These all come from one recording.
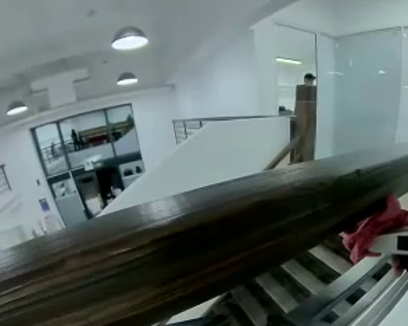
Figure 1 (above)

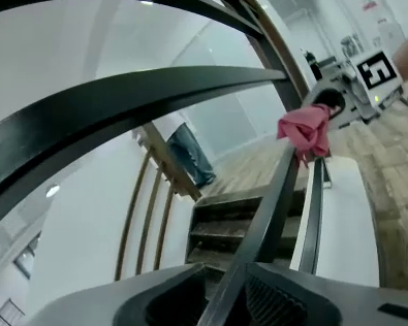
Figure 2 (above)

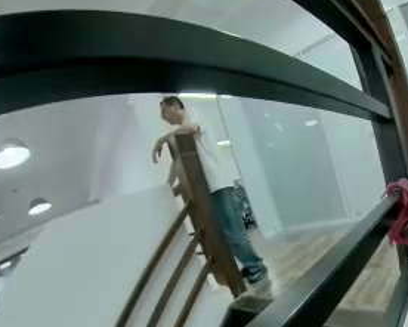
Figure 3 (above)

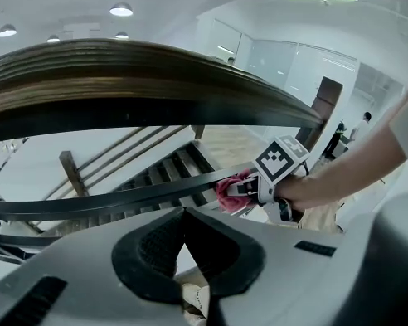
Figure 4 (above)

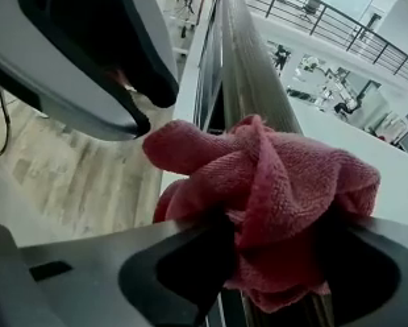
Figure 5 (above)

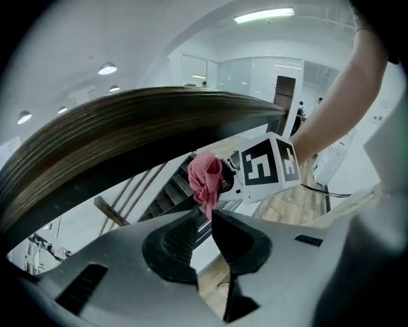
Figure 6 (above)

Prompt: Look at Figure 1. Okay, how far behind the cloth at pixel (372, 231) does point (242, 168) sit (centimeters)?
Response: 175 centimetres

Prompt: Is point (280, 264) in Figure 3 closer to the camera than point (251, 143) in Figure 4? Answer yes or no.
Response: yes

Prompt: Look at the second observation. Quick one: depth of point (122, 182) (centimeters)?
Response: 150 centimetres

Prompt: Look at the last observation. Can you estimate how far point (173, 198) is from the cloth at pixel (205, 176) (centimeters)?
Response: 173 centimetres

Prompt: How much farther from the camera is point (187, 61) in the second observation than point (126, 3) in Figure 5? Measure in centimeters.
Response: 301 centimetres

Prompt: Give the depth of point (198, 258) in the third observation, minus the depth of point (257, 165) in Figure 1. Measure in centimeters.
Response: -32 centimetres

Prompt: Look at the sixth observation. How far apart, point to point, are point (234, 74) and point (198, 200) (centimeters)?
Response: 361 centimetres

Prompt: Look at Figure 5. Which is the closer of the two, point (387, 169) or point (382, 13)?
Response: point (387, 169)

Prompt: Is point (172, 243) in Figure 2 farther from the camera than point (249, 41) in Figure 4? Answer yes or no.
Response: no

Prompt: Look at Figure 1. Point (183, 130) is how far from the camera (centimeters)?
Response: 673 centimetres

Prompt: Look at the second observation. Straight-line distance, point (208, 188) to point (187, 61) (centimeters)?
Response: 275 centimetres

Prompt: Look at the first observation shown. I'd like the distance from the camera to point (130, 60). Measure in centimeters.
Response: 625 centimetres

